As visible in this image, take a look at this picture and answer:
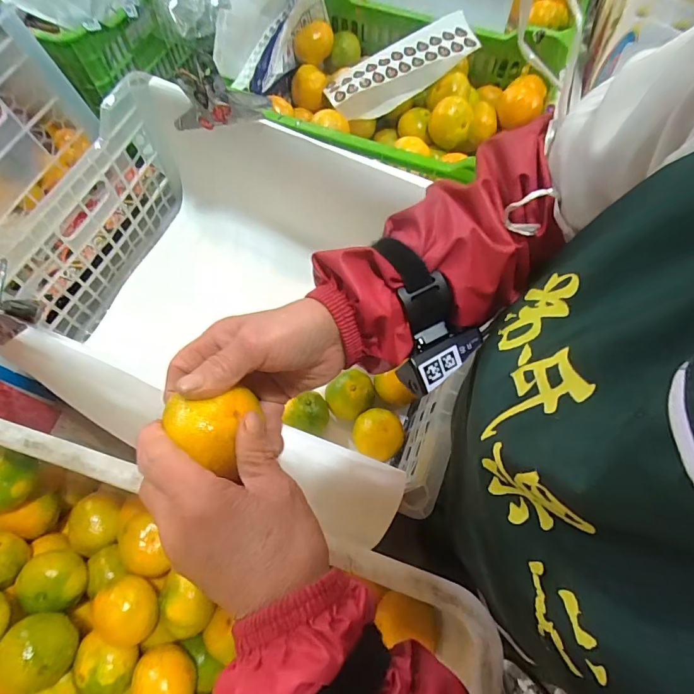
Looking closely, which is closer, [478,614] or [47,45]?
[478,614]

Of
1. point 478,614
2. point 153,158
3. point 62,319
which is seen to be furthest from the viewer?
point 153,158

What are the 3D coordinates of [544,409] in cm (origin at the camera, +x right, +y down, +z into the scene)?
(9.8, 3.1, 20.3)

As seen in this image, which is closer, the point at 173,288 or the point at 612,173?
the point at 612,173

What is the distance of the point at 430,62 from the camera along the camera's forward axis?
1.956ft

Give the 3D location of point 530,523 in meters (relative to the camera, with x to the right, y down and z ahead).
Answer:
(0.090, 0.087, 0.202)

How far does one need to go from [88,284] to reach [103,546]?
346 millimetres

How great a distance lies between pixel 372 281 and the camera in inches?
11.06

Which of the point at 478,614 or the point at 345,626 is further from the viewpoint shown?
the point at 478,614

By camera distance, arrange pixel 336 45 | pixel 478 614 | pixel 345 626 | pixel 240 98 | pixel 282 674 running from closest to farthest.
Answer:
1. pixel 282 674
2. pixel 345 626
3. pixel 478 614
4. pixel 240 98
5. pixel 336 45

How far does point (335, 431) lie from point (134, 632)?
303mm

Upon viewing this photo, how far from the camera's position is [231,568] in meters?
0.201

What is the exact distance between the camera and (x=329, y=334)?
0.278m

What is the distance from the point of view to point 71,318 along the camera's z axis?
0.579m

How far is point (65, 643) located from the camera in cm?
39.4

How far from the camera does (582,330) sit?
21.3cm

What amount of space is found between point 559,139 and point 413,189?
219 millimetres

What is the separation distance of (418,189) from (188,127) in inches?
12.91

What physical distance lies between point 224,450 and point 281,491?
0.045 meters

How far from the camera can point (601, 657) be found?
17.2 centimetres

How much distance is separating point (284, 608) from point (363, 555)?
112 mm

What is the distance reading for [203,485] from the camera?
0.214 m

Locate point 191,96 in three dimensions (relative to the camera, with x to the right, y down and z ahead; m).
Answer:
(-0.191, -0.308, 0.505)
